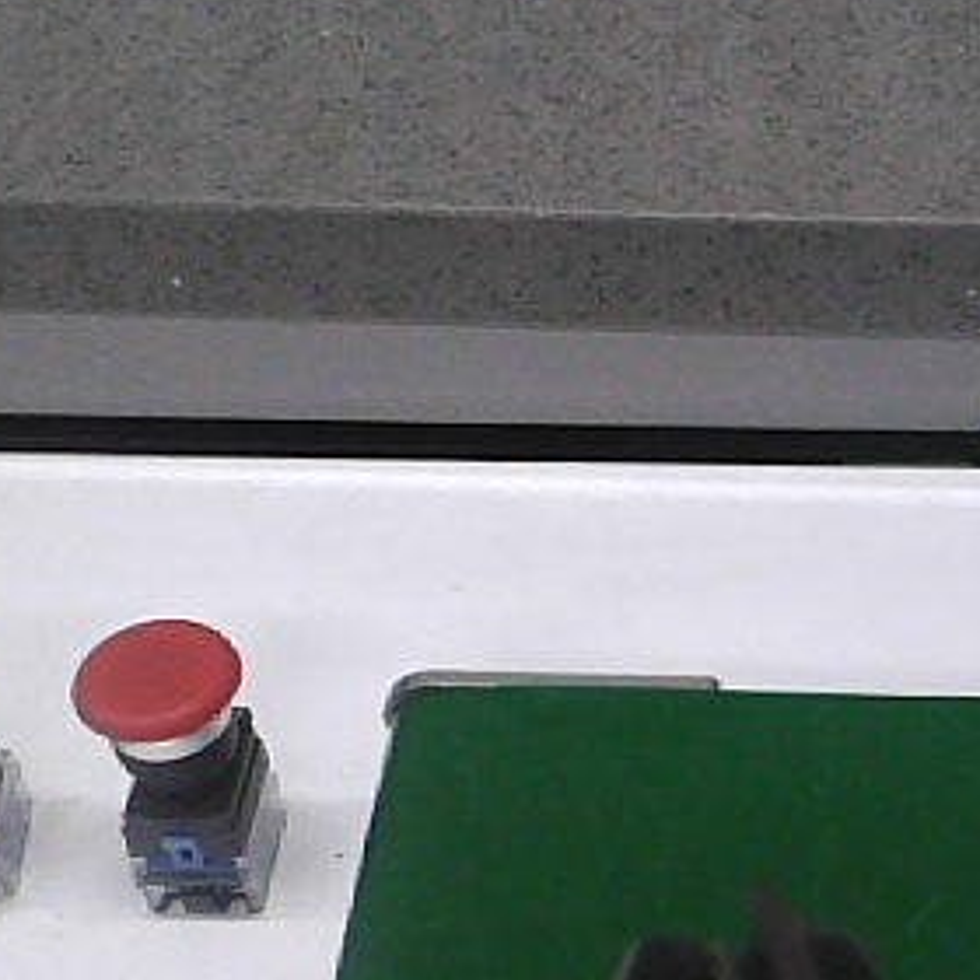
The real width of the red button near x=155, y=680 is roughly 3.8 centimetres.
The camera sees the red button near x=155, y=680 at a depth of 40.6 centimetres.
